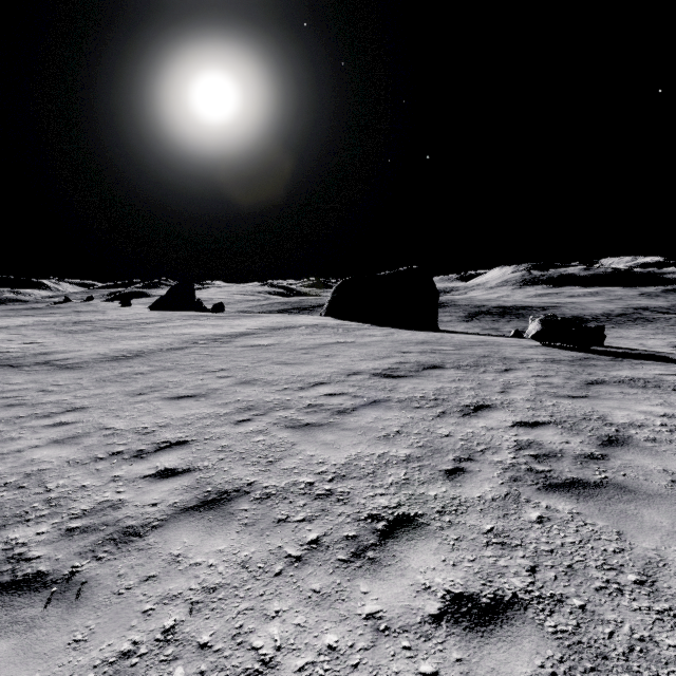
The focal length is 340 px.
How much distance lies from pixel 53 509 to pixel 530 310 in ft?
295

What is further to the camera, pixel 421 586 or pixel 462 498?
pixel 462 498

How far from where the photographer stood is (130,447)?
19.0 ft

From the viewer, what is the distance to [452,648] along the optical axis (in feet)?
7.43

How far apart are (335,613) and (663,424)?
21.1 feet

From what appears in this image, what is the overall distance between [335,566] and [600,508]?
291cm

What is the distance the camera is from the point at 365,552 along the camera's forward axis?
3.14 meters

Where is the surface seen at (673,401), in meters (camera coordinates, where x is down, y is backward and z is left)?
(1.31, -6.95, -6.90)

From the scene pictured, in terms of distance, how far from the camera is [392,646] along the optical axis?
7.53ft

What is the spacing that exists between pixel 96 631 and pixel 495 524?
3.53 m

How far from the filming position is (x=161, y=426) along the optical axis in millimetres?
6703

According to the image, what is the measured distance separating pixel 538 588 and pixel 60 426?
8.50m

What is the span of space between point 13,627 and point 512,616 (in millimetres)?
3772

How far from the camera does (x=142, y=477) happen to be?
186 inches

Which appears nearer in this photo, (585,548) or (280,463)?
(585,548)

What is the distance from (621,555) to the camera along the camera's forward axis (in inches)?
118

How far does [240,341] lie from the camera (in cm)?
1784

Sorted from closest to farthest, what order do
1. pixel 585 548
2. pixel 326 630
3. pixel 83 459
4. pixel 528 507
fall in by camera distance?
pixel 326 630 < pixel 585 548 < pixel 528 507 < pixel 83 459

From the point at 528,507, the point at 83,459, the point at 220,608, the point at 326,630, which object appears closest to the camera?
the point at 326,630

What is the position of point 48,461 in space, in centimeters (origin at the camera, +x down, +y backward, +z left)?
(198, -543, 465)

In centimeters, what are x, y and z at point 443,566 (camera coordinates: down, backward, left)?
(199, -294, -91)

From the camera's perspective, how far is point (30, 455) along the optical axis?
5.66 m
